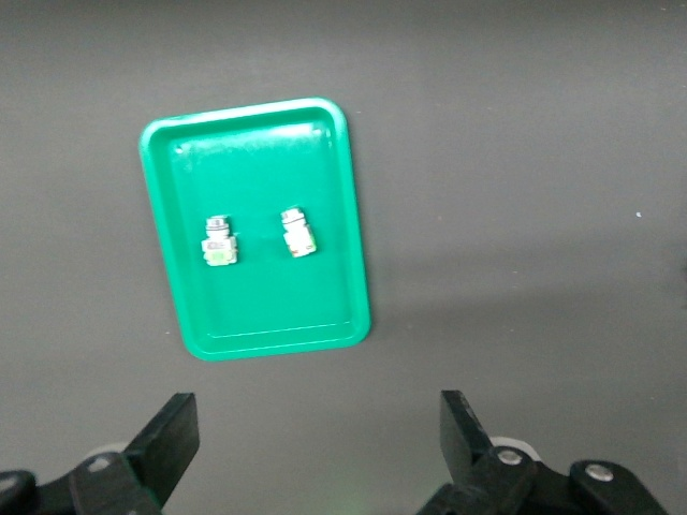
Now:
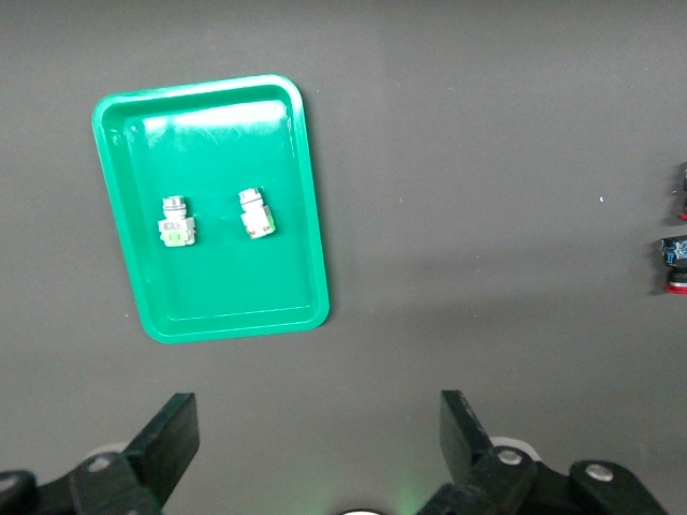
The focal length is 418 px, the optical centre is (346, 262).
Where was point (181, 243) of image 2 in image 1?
[225, 262]
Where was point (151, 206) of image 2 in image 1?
[195, 226]
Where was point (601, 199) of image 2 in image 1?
[638, 214]
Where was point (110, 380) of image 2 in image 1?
[150, 396]
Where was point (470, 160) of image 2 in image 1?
[508, 178]
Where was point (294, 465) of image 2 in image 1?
[331, 479]
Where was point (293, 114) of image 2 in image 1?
[335, 135]
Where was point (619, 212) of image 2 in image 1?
[656, 227]
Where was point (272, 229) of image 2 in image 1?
[314, 247]
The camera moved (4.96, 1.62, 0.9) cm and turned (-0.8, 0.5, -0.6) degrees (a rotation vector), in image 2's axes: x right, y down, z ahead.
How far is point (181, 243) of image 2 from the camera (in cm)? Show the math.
Match in image 1: (225, 262)
Lens distortion: small
Without the rotation = (225, 262) rotated by (0.8, -0.5, 0.6) degrees = (221, 255)
Shift in x = 221 - 181 = 40 px
Pixels from centre = 221 - 346 = -125 px
Depth = (focal length × move right - pixels from centre × move ahead) / shift = (418 × 4.96 - (-125) × 0.9) / 40 = (2073.28 - (-112.5)) / 40 = 2185.78 / 40 = 54.6 cm
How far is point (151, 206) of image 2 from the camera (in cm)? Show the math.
Match in image 1: (195, 226)
Lens distortion: small
Without the rotation = (195, 226) rotated by (0.8, -0.5, 0.6) degrees = (191, 218)
Shift in x = 191 - 151 = 40 px
Pixels from centre = 191 - 346 = -155 px
Depth = (focal length × move right - pixels from centre × move ahead) / shift = (418 × 4.96 - (-155) × 0.9) / 40 = (2073.28 - (-139.5)) / 40 = 2212.78 / 40 = 55.3 cm
